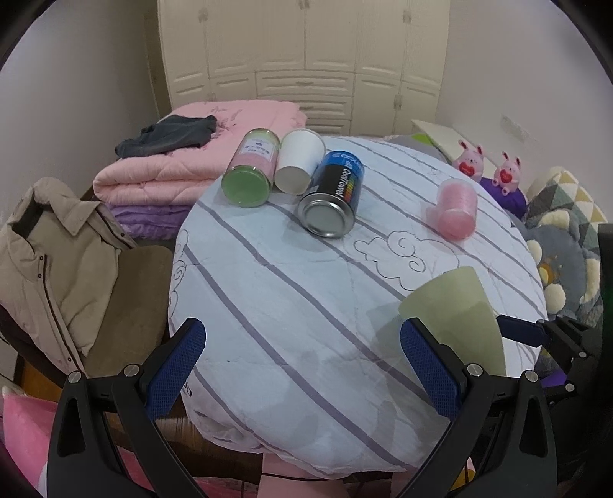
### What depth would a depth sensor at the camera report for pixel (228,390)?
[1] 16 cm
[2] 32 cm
[1] 16 cm

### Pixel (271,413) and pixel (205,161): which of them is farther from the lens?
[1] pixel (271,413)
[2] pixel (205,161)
[2] pixel (205,161)

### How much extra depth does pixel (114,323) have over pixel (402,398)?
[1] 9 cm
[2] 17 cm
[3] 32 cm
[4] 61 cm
[3] 32 cm

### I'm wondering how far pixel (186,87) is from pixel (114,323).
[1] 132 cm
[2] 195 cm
[2] 195 cm

